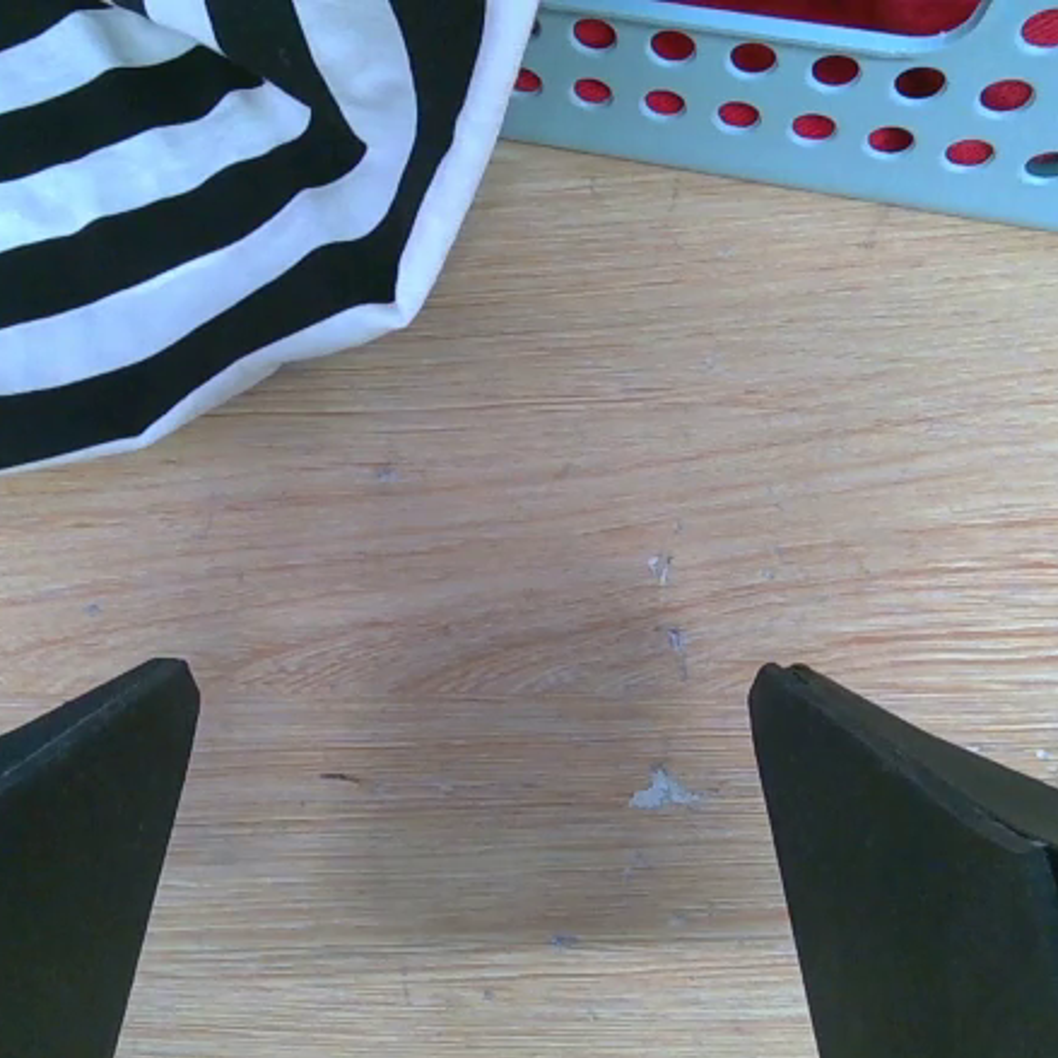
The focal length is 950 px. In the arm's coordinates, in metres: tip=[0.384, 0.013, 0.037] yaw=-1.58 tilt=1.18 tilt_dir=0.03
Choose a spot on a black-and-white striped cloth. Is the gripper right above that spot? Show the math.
Black-and-white striped cloth: pixel (13, 234)
Going straight down, the gripper lands at: (445, 726)
Error right in the image ≈ -0.099 m
Error up in the image ≈ 0.111 m
Image right, in the arm's axes = (cos(yaw), sin(yaw)) = (cos(-1.58), sin(-1.58)) = (-0.009, -1.000)
Image up, in the arm's axes = (-sin(yaw), cos(yaw)) = (1.000, -0.009)
Move = error right · image right + error up · image up = -0.099 · (-0.009, -1.000) + 0.111 · (1.000, -0.009) = (0.112, 0.098) m
New position = tip + move = (0.384, 0.013) + (0.112, 0.098) = (0.496, 0.111) m
Length of the move = √(0.112² + 0.098²) = 0.149 m
Lined up (within 0.02 m)? 0.149 ≥ 0.02, so no
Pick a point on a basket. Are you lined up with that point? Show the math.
Basket: pixel (1047, 119)
Going straight down, the gripper lands at: (445, 726)
Error right in the image ≈ 0.111 m
Error up in the image ≈ 0.100 m
Image right, in the arm's axes = (cos(yaw), sin(yaw)) = (cos(-1.58), sin(-1.58)) = (-0.009, -1.000)
Image up, in the arm's axes = (-sin(yaw), cos(yaw)) = (1.000, -0.009)
Move = error right · image right + error up · image up = 0.111 · (-0.009, -1.000) + 0.100 · (1.000, -0.009) = (0.099, -0.112) m
New position = tip + move = (0.384, 0.013) + (0.099, -0.112) = (0.483, -0.099) m
Length of the move = √(0.099² + (-0.112)²) = 0.149 m
Lined up (within 0.02 m)? 0.149 ≥ 0.02, so no
